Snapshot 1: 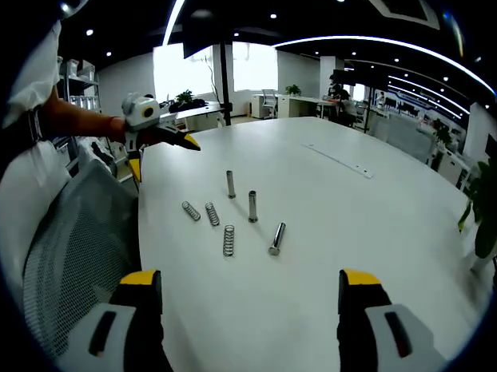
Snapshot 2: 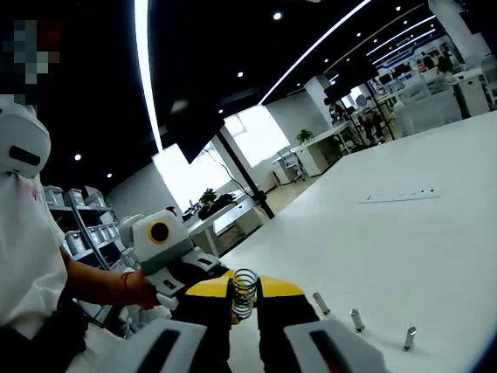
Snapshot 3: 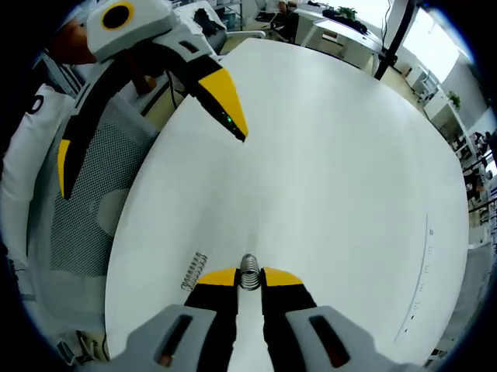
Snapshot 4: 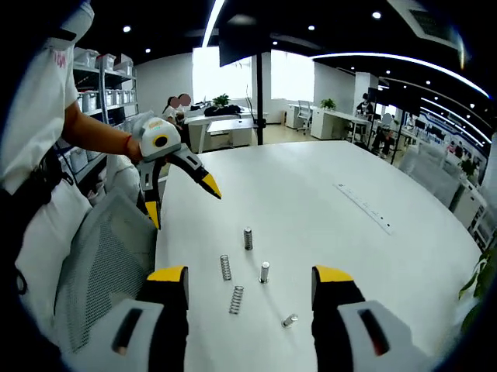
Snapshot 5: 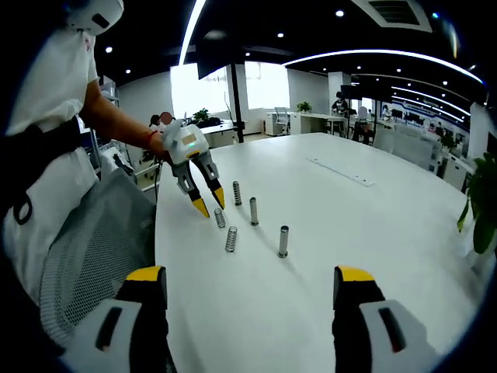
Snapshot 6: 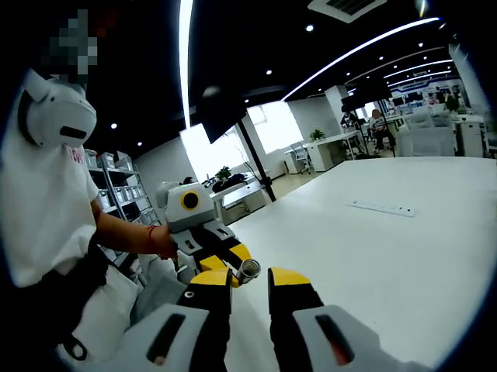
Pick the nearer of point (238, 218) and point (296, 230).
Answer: point (296, 230)
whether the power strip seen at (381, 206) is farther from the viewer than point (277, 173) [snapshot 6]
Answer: nope
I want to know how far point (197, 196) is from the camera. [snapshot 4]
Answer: approximately 48.4 cm
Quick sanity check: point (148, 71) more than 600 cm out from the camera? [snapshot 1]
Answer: nope
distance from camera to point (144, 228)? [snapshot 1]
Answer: approximately 27.4 cm
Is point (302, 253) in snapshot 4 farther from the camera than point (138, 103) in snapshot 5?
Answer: nope
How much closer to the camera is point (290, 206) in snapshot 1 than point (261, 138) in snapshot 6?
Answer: 471.8 cm
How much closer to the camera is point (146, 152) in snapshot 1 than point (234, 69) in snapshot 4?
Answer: 284.7 cm
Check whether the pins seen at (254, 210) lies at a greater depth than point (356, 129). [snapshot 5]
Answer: nope
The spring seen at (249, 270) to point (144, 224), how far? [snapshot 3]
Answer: approximately 17.4 cm
